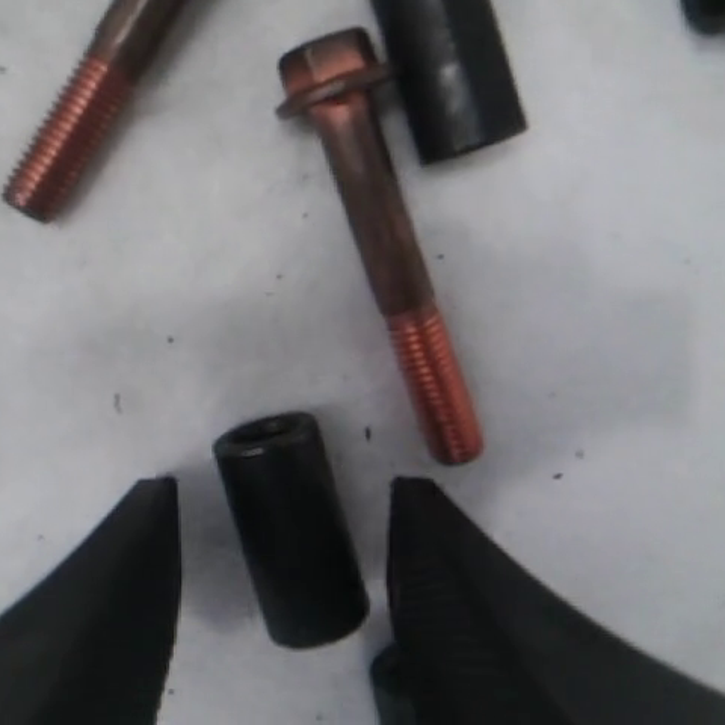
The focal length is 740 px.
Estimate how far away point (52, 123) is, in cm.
11.1
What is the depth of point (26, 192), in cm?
11.2
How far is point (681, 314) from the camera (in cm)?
13.6
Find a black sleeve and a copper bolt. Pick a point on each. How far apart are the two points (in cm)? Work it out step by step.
Black sleeve: at (292, 529), depth ≈ 11.3 cm
Copper bolt: at (382, 243), depth ≈ 11.7 cm
Difference in the image plane ≈ 4.6 cm
Depth difference = 11.7 - 11.3 = 0.4 cm
Total distance = sqrt(difference in the image plane^2 + depth difference^2) = sqrt(4.6^2 + 0.4^2) = 4.6 cm
